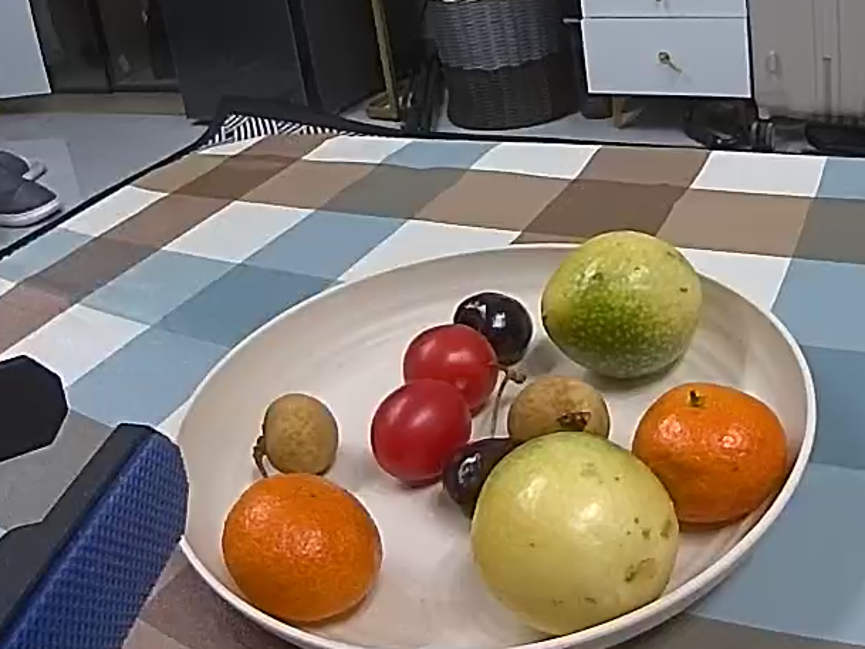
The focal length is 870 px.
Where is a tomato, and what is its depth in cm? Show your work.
Pixel: (419, 426)
Edges: (385, 472), (451, 386)
Size in the image = sqrt((451 - 385)**2 + (472 - 386)**2) = 108 px
True size ~ 3.4 cm
Distance from the camera = focal length * true size / size in the image = 870 * 3.4 / 108 = 27.4 cm
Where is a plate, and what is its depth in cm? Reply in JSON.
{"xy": [428, 618], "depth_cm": 21.7}
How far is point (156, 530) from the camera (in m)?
0.094
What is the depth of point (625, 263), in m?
0.294
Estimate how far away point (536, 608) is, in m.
0.190
